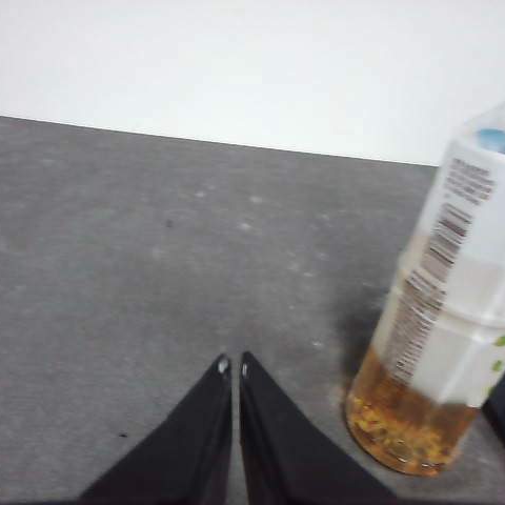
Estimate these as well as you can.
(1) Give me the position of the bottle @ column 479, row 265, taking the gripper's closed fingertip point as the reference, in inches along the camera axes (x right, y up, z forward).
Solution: [3.9, 1.0, 3.0]
